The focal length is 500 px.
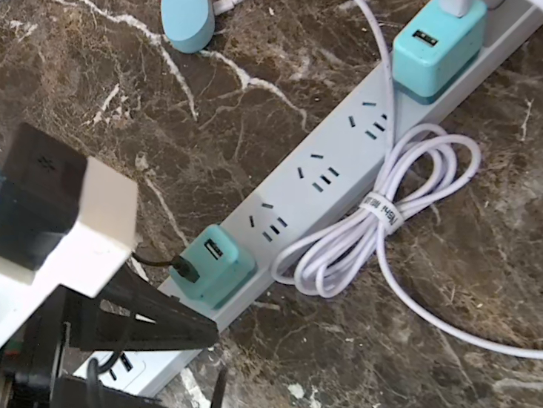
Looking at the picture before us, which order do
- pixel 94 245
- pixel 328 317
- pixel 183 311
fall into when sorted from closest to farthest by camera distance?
pixel 94 245, pixel 183 311, pixel 328 317

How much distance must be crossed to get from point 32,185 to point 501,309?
0.917 ft

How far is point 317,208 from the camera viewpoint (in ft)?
1.089

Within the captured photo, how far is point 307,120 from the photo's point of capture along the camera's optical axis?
1.263 feet

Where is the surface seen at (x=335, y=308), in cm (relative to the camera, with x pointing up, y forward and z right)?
(-6.2, 34.3, 3.6)

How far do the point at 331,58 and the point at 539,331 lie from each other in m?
0.202

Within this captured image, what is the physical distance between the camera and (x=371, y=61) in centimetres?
38.7

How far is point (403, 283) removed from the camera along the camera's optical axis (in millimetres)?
340

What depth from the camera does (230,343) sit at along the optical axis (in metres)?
0.349

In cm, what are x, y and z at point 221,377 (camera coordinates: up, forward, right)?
(-9.9, 30.7, -3.2)

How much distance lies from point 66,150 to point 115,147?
0.291m

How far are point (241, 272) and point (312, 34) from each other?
0.190 m

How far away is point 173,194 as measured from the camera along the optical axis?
1.288 feet

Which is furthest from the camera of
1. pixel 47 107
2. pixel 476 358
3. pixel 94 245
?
pixel 47 107

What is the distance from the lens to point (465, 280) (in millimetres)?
334

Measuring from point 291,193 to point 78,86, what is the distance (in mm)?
243

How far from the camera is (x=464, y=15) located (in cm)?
29.6

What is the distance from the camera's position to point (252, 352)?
344 mm

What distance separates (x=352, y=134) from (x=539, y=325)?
13.5 centimetres

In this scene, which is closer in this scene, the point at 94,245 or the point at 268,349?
the point at 94,245

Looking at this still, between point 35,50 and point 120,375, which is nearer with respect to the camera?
point 120,375

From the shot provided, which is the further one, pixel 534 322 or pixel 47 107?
pixel 47 107

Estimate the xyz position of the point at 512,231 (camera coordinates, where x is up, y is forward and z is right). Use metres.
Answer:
(-0.015, 0.338, 0.126)
